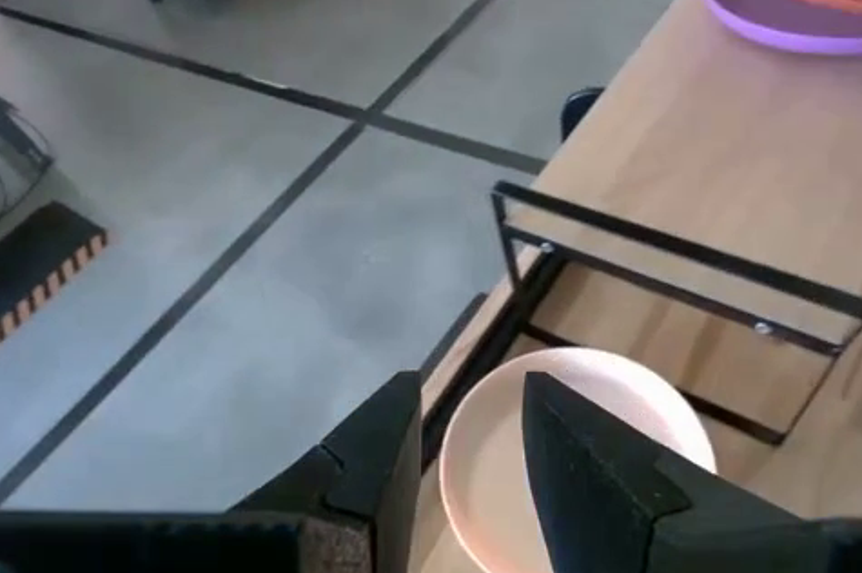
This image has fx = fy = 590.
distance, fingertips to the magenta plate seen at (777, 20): 448 millimeters
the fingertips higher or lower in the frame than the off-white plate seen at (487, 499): higher
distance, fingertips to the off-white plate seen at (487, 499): 346 millimeters
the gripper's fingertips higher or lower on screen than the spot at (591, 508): higher
